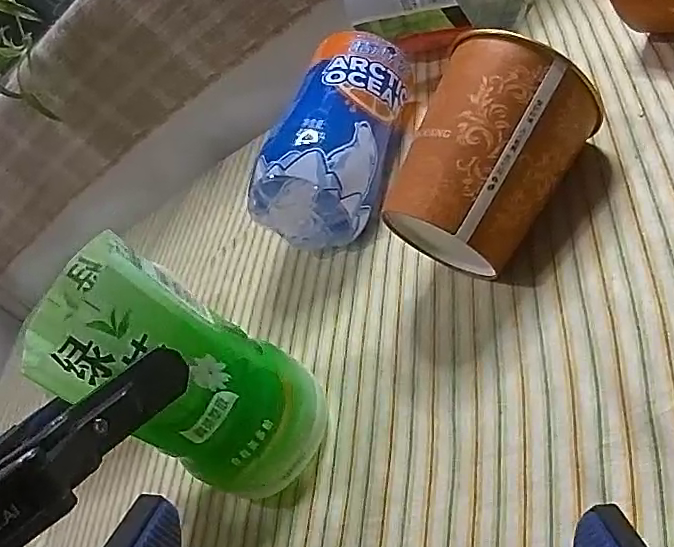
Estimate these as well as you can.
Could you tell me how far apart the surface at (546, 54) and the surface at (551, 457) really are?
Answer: 0.151 m.
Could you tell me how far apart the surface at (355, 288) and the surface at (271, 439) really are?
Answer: 0.100 m.
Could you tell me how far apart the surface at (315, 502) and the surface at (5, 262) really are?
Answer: 0.605 m.
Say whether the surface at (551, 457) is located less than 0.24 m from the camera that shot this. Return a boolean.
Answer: True
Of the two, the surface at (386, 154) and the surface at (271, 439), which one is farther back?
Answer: The surface at (386, 154).
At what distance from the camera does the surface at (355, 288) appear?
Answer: 0.306 m.
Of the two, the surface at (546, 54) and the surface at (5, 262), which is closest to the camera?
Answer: The surface at (546, 54).
